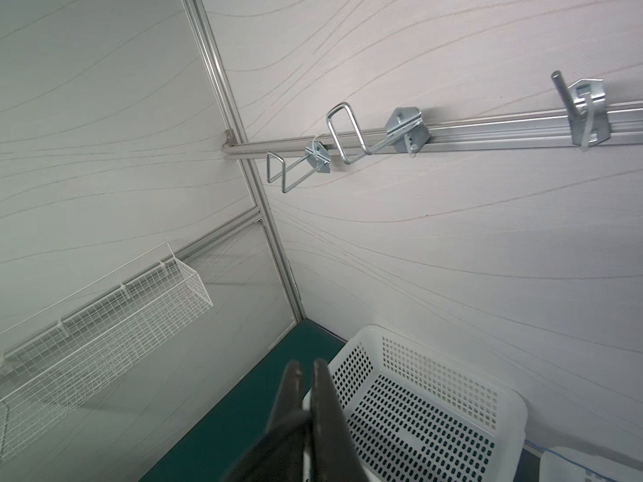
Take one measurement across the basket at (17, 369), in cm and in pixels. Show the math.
Real size ~ 20.2 cm
Edge pixels: (45, 309), (104, 386)
Size in pixels = sqrt((104 - 45)**2 + (386 - 309)**2) = 97 px
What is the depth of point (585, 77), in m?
0.296
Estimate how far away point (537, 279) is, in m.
0.415
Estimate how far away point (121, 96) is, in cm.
62.7
